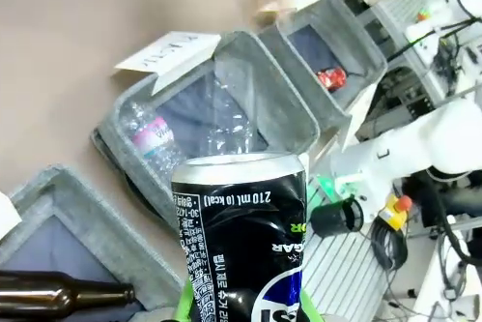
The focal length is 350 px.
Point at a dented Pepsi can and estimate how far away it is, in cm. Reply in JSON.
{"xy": [240, 203], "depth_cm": 11.2}
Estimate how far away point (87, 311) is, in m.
0.397
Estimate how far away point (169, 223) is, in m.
0.451
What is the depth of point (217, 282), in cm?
12.2
